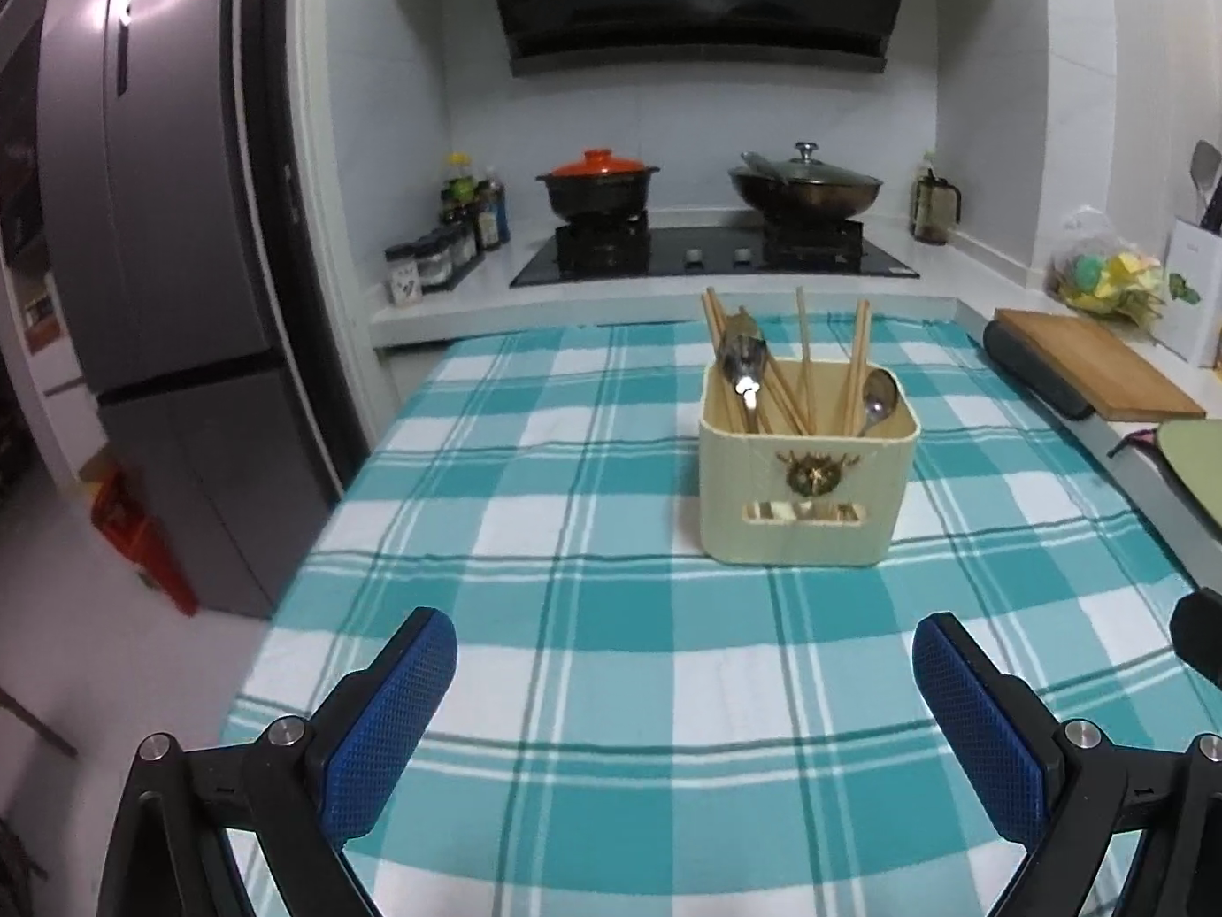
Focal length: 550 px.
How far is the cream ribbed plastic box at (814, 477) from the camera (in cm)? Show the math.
Physical span: about 15.1 cm
Edges: (700, 460), (904, 492)
Apparent span = sqrt((904 - 700)^2 + (492 - 460)^2) = 206 px
Depth = focal length * physical span / apparent span = 550 * 15.1 / 206 = 40.3 cm
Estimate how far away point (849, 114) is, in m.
1.118
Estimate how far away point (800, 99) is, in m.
1.101
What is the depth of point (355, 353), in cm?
78.3
